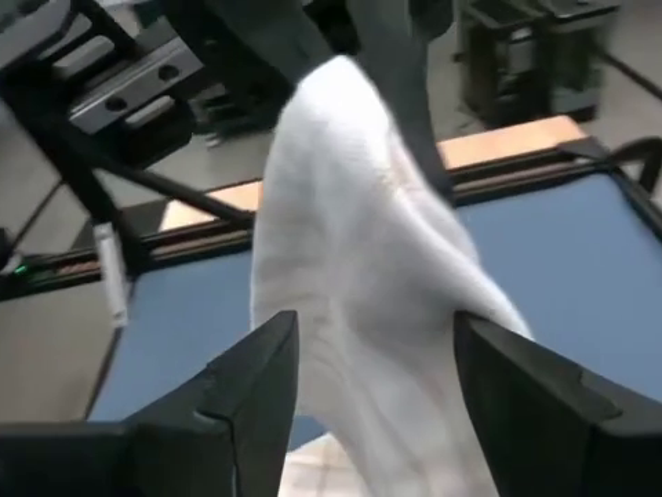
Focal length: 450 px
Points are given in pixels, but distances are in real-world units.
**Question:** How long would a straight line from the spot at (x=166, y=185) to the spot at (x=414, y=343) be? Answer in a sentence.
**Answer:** Taking depth into account, the spot at (x=166, y=185) and the spot at (x=414, y=343) are 57.8 centimeters apart.

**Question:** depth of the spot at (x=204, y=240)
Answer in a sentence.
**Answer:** From where the picture was taken, the spot at (x=204, y=240) is about 73.0 centimeters away.

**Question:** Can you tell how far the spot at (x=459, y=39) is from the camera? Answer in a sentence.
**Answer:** In this image, the depth of the spot at (x=459, y=39) is roughly 240.1 centimeters.

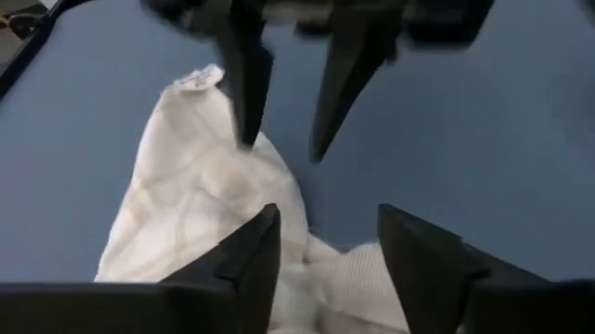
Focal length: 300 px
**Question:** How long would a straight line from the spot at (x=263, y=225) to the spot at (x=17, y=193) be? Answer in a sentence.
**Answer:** Taking depth into account, the spot at (x=263, y=225) and the spot at (x=17, y=193) are 37.6 centimeters apart.

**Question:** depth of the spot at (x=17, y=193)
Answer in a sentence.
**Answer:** From where the picture was taken, the spot at (x=17, y=193) is about 32.0 centimeters away.

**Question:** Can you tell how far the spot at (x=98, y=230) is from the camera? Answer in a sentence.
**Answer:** In this image, the depth of the spot at (x=98, y=230) is roughly 25.7 centimeters.

